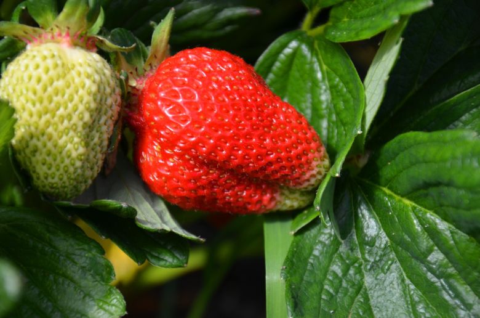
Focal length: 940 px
Looking at the green sepal at (160,42), how wide is it (centimetres)?
0.4 cm, roughly.

width check, the red strawberry at (223,138) vs 8 cm: is it wider
(Y/N)
N

Let me know the length of the green sepal at (160,42). Report lengths in centimetres.
around 1.5 cm

Depth of the red strawberry at (223,138) from the viewer (centimetres)?
I'd say 20.6 cm.

